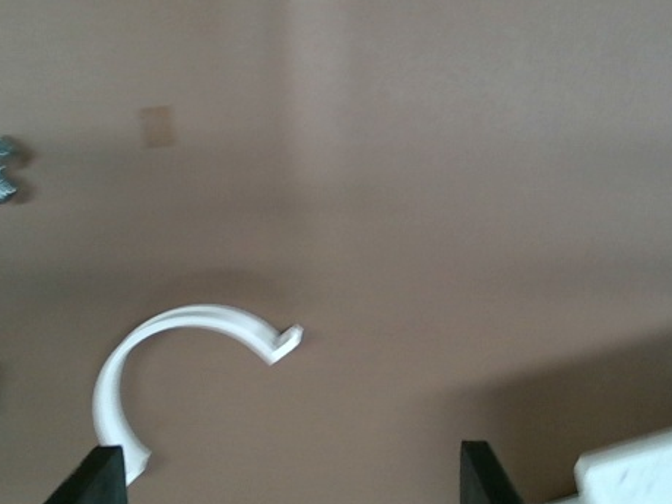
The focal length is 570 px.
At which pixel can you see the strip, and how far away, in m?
(171, 320), 0.438 m

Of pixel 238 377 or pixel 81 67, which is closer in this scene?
pixel 81 67

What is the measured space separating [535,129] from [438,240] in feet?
0.37

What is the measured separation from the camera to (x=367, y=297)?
46.0cm

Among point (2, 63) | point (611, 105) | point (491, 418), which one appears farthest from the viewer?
point (491, 418)

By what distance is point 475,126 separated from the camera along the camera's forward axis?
16.96 inches

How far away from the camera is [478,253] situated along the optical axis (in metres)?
0.46

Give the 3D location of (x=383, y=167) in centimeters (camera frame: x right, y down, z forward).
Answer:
(3.7, -6.5, 43.4)

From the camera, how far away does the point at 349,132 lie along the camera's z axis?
1.397ft

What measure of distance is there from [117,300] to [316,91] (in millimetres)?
225

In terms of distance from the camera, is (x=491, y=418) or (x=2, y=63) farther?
(x=491, y=418)

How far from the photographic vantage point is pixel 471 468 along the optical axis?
0.14 m

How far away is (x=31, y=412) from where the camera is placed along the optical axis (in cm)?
46.5

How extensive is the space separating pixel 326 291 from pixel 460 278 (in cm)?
11.0

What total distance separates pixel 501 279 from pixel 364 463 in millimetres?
200

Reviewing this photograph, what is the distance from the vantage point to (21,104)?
40.5 cm

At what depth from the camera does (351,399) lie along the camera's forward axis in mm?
482

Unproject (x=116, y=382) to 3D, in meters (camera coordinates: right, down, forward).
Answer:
(-0.179, 0.106, 0.461)
